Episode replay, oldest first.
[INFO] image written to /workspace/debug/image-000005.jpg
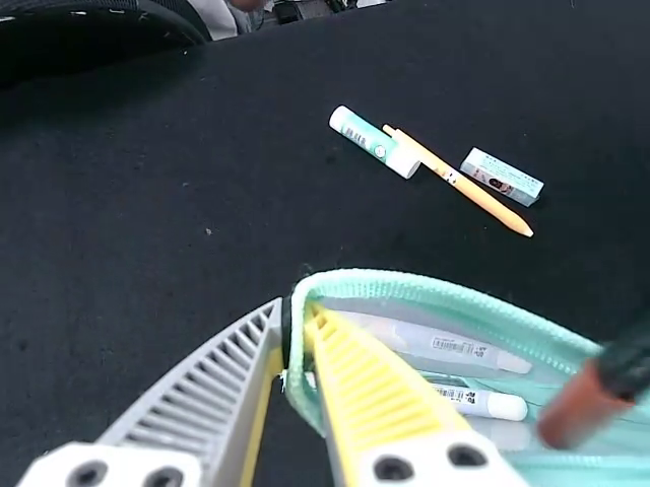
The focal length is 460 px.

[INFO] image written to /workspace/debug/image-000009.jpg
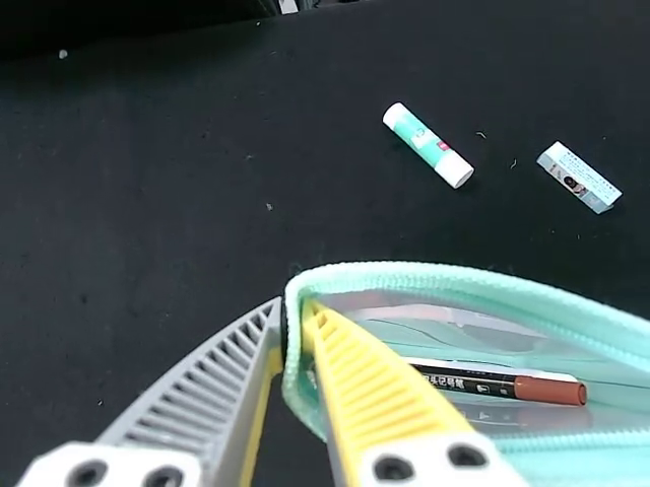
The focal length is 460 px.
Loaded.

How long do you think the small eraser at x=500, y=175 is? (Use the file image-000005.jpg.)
roughly 5.1 cm
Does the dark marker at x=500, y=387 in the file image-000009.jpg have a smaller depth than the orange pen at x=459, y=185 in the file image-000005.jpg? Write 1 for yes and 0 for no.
1
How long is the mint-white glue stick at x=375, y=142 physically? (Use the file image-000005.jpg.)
roughly 6.7 cm
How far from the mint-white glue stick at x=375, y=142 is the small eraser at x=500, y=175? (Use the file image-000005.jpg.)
roughly 8.3 cm
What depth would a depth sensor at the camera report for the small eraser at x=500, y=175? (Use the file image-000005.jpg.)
roughly 29.7 cm
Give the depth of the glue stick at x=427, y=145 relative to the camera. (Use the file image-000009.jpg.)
roughly 29.6 cm
